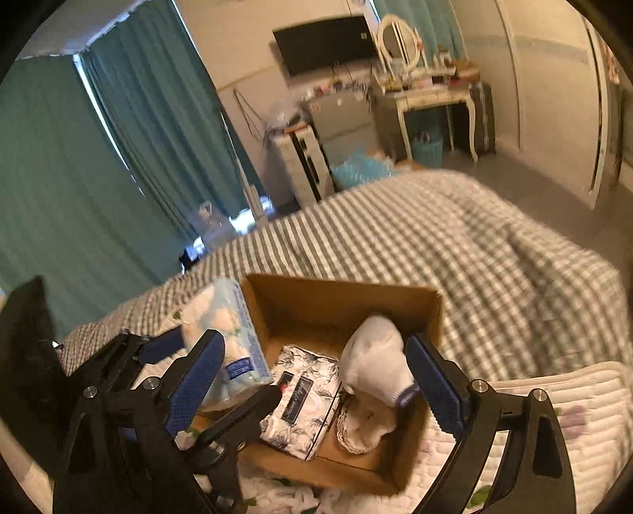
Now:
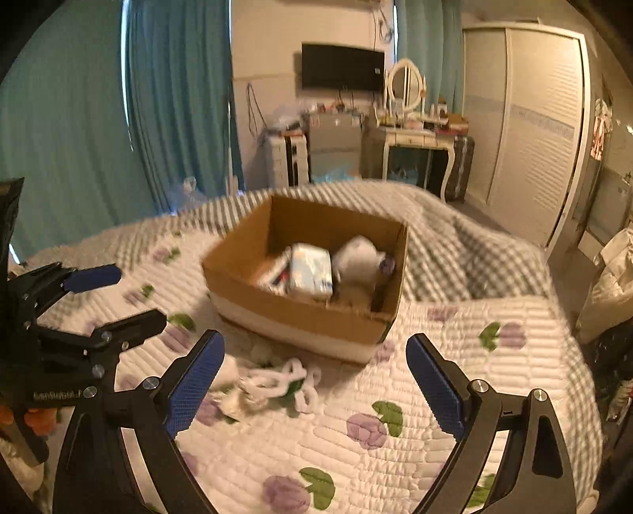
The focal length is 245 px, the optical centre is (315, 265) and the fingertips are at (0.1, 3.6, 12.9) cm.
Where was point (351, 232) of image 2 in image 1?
[364, 306]
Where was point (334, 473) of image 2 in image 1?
out of view
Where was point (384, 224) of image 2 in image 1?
[408, 292]
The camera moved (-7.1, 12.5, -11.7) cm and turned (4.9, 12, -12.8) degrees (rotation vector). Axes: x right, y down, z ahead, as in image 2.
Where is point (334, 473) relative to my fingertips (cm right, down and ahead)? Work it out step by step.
In image 1: out of view, so can't triangulate
Depth ≈ 17.2 cm
Right of the camera ≈ 1.8 cm
Down from the camera ≈ 20.1 cm
From the fingertips = (right, down, depth) - fingertips = (1.8, 20.1, 17.2) - (0.1, 3.6, 12.9) = (1.7, 16.5, 4.3) cm
Between the fingers? no
